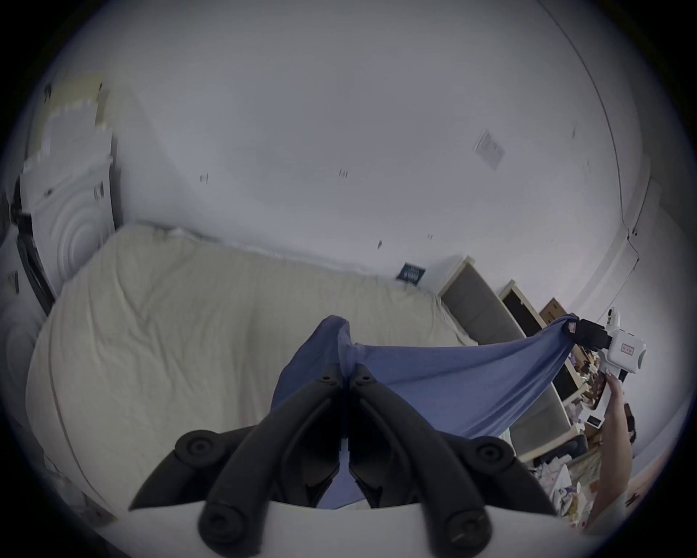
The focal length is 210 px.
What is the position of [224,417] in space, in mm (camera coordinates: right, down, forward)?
(-317, 350, 384)

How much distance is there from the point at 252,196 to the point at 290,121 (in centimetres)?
39.0

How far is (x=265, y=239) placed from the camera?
100.2 cm

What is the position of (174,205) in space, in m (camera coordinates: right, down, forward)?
(-0.913, -0.390, 0.772)

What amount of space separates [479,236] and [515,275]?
80.2cm

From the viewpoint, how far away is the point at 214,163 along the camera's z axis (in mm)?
715

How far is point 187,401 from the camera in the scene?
36.1 cm

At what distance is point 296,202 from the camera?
91.7 centimetres

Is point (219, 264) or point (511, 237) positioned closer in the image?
point (219, 264)

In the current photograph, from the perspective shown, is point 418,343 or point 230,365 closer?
point 230,365

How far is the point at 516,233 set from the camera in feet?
4.009

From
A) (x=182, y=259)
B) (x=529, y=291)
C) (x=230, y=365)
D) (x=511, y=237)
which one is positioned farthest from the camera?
(x=529, y=291)

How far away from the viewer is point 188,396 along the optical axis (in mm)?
371

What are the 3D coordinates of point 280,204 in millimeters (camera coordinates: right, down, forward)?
(-326, -359, 905)

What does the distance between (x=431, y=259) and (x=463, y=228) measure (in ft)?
0.951

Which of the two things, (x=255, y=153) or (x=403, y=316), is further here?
(x=403, y=316)

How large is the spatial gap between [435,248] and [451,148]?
1.977 feet

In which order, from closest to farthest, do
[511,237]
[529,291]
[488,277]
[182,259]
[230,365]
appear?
[230,365], [182,259], [511,237], [488,277], [529,291]

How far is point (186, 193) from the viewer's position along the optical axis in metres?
0.758

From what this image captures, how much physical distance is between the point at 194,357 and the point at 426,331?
0.977m

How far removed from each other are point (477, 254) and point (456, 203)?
0.466 m

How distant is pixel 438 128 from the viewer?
0.756m

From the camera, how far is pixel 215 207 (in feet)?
2.759
